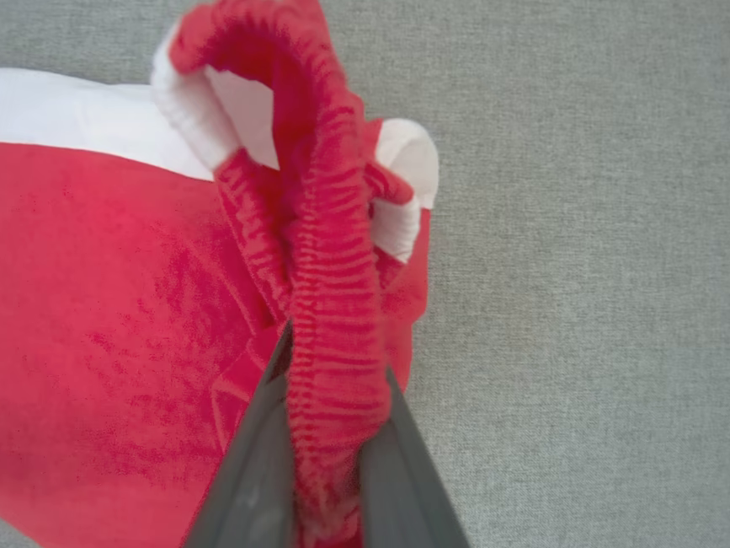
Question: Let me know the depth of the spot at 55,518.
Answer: 14.7 cm.

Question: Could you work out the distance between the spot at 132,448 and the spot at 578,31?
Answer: 24.5 cm.

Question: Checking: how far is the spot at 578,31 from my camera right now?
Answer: 17.5 cm.

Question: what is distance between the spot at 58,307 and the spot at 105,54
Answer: 10.1 cm.

